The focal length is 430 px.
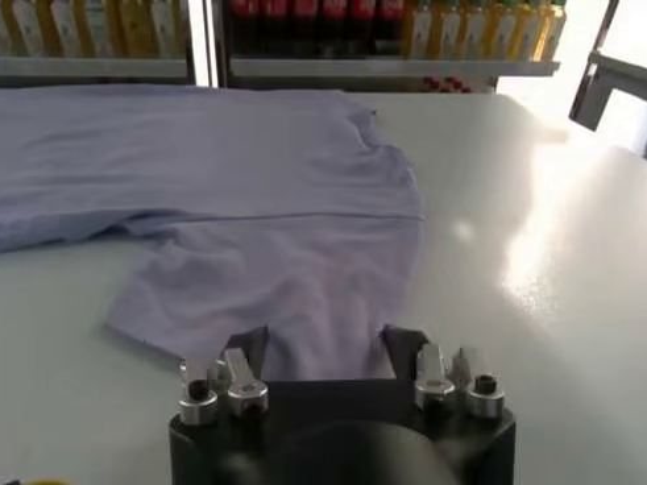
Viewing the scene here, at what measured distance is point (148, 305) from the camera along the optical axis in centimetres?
21.7

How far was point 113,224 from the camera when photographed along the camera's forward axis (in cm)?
27.3

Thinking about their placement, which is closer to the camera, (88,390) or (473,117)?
(88,390)

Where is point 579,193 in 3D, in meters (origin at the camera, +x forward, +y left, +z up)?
(0.351, -0.207, 0.040)

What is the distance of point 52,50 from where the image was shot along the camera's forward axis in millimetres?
990

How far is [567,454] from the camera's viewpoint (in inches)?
6.85

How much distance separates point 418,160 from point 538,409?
23.7 centimetres

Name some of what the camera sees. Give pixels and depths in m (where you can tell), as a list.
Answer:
- table [576,264]: 0.275 m
- T-shirt [273,198]

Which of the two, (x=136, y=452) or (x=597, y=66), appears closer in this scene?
(x=136, y=452)

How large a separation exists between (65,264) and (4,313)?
4.0 cm

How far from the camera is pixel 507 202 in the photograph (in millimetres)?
330

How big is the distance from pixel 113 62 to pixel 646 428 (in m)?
1.155

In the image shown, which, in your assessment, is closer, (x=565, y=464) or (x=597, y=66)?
(x=565, y=464)

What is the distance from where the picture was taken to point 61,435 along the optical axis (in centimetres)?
16.0

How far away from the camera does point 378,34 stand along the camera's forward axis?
110.3cm

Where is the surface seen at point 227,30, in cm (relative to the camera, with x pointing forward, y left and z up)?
(100.4, 22.6, 49.5)

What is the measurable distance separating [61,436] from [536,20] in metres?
1.328

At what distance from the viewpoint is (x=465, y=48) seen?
43.96 inches
